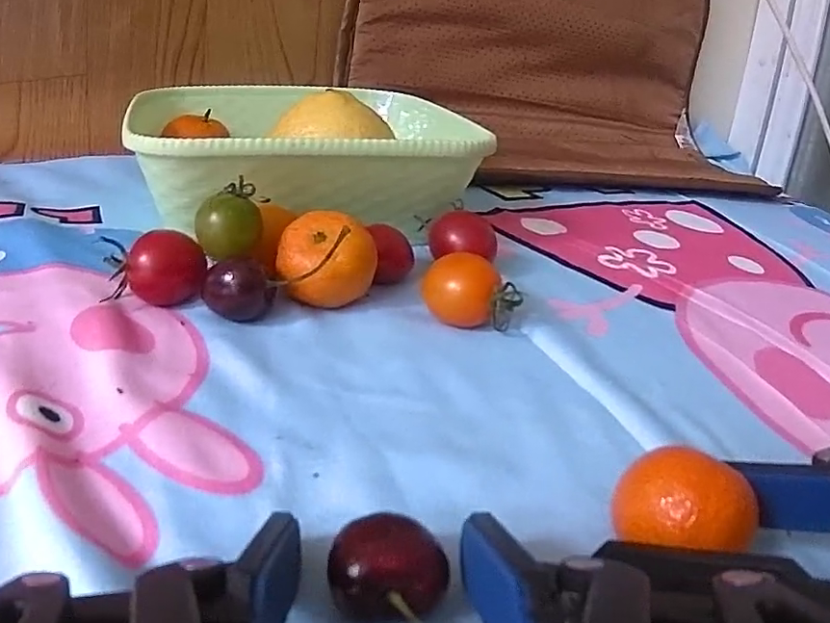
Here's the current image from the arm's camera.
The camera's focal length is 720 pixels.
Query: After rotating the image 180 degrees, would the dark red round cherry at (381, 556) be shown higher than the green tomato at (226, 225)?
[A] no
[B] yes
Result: B
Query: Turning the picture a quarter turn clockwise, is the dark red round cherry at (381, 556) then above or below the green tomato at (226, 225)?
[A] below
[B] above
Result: A
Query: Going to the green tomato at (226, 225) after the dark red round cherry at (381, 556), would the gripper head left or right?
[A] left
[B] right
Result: A
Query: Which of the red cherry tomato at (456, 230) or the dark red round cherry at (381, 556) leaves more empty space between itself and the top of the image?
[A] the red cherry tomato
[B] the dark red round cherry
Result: B
